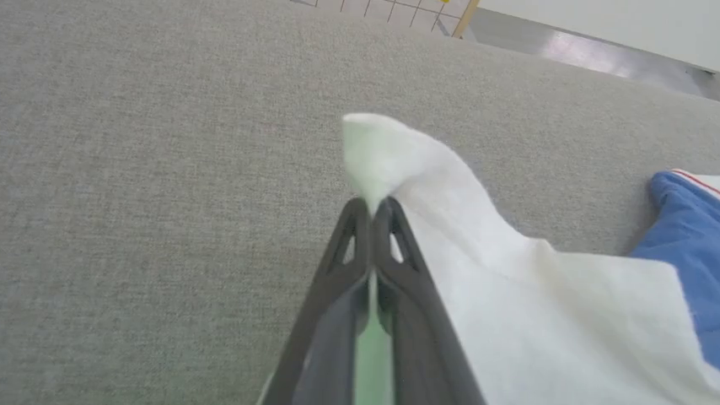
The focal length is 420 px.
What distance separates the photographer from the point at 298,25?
10.16 inches

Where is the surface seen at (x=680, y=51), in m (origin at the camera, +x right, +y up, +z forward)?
(0.959, 0.450, 1.185)

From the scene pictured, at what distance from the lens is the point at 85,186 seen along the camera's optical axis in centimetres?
14.9

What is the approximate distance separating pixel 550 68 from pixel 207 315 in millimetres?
324

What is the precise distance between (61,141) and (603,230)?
0.835ft

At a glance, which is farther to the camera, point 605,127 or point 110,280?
point 605,127

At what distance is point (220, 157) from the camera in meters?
0.173

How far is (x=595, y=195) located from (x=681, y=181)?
0.195ft

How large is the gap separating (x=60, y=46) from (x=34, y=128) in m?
0.055

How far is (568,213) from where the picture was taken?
0.708ft

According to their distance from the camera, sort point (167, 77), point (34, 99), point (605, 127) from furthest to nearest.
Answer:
point (605, 127) → point (167, 77) → point (34, 99)

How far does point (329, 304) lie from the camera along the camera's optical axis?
73 mm

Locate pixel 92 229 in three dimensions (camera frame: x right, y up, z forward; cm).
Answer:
(-9.3, -0.9, 14.1)

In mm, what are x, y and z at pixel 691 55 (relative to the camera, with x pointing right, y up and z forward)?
(1007, 446, 1201)

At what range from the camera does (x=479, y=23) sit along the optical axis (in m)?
1.041

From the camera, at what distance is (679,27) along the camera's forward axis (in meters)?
1.107

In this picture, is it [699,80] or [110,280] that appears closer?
[110,280]

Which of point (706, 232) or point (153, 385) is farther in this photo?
point (706, 232)

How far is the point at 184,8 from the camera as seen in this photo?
9.22 inches

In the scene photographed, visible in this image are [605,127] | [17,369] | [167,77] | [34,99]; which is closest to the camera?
[17,369]

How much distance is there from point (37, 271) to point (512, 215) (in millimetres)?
193

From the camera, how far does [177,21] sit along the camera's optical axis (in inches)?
8.83

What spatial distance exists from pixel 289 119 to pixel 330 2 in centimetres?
66.3
